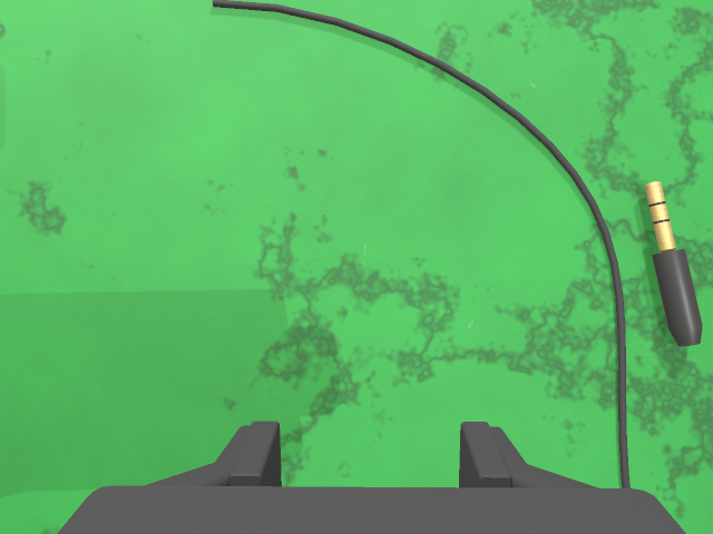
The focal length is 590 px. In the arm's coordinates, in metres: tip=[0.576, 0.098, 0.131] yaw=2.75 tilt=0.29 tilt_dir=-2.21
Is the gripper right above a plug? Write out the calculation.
Plug: pixel (673, 275)
Where the gripper would land: (352, 411)
Error right in the image ≈ 0.130 m
Error up in the image ≈ 0.056 m
Image right, in the arm's axes = (cos(yaw), sin(yaw)) = (cos(2.75), sin(2.75)) = (-0.924, 0.382)
Image up, in the arm's axes = (-sin(yaw), cos(yaw)) = (-0.382, -0.924)
Move = error right × image right + error up × image up = 0.130 × (-0.924, 0.382) + 0.056 × (-0.382, -0.924) = (-0.142, -0.002) m
Target = tip + move = (0.576, 0.098) + (-0.142, -0.002) = (0.434, 0.096) m
Length of the move = √((-0.142)² + (-0.002)²) = 0.142 m
Lined up (within 0.02 m)? 0.142 ≥ 0.02, so no
